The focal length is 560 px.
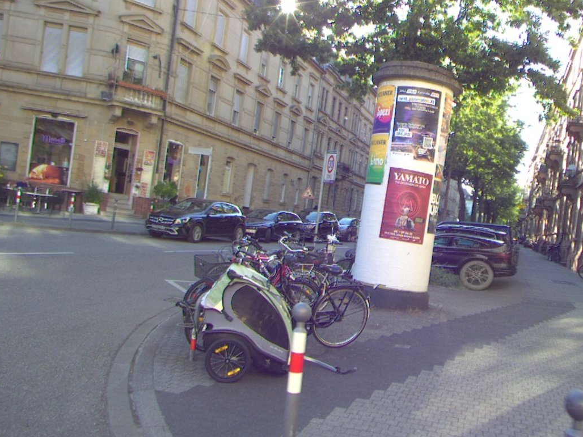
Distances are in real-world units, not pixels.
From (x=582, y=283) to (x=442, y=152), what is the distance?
12773mm

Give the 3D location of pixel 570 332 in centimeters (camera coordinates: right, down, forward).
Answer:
(459, 182, 860)

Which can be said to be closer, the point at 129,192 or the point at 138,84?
the point at 129,192

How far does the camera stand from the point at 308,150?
150ft

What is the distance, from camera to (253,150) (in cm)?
3609

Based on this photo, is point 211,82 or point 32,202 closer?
point 32,202

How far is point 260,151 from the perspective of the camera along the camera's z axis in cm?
3693

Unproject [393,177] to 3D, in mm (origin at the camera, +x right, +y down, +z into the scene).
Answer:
(1784, -681, 9585)

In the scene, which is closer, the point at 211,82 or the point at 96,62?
the point at 96,62

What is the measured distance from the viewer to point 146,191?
89.1ft

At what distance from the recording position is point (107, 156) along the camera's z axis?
2623 cm

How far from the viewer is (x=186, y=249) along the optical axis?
17.7 metres

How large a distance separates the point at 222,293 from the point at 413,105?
576 cm

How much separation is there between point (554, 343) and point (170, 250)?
37.3 feet

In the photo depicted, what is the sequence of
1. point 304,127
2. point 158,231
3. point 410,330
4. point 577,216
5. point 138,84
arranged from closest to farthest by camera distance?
point 410,330, point 158,231, point 577,216, point 138,84, point 304,127

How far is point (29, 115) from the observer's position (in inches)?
1031

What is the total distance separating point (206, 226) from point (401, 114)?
12.3 m

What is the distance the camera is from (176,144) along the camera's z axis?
94.4ft

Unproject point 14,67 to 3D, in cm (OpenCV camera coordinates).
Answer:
(-1147, -614, 2619)

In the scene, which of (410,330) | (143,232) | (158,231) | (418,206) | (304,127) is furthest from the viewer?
(304,127)

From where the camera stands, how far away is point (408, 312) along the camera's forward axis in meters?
9.47

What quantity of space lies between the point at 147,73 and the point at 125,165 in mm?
7197

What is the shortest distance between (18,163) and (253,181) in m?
14.5
